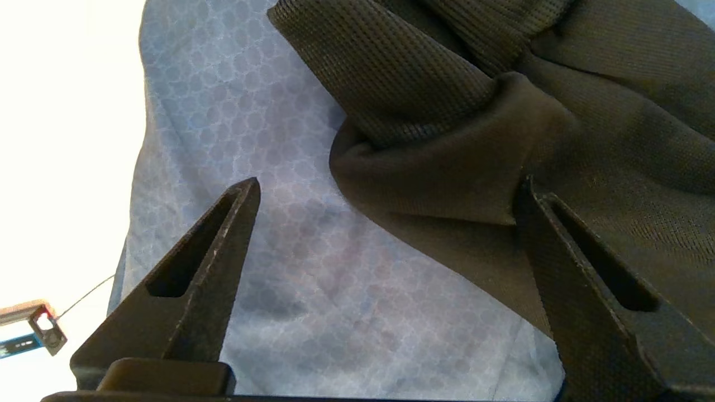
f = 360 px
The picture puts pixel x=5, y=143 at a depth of 67.3cm.
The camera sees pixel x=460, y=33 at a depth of 12.7cm.
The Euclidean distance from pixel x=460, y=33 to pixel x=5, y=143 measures 89.0cm.
